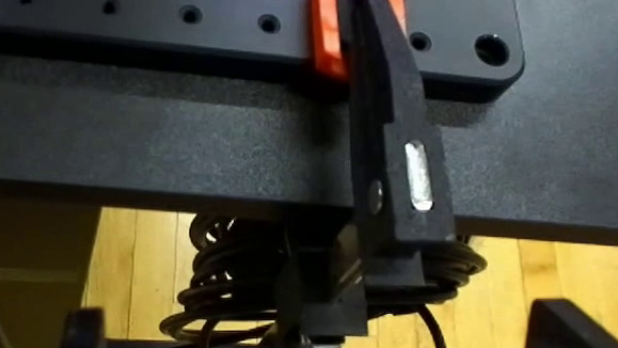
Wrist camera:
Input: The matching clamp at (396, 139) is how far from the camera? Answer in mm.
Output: 210 mm
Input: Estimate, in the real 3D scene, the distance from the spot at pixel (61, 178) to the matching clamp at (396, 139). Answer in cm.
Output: 9.5 cm
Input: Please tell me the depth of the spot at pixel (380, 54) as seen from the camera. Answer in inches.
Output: 9.1 in
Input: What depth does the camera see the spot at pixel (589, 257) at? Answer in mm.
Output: 1277 mm
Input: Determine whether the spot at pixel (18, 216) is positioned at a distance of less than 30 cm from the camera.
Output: no
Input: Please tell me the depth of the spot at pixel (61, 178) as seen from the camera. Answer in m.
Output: 0.221 m
